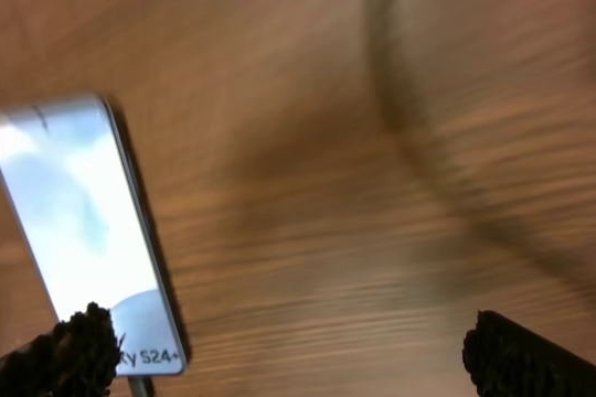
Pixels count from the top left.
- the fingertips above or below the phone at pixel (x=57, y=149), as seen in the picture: below
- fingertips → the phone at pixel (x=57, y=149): 17 centimetres
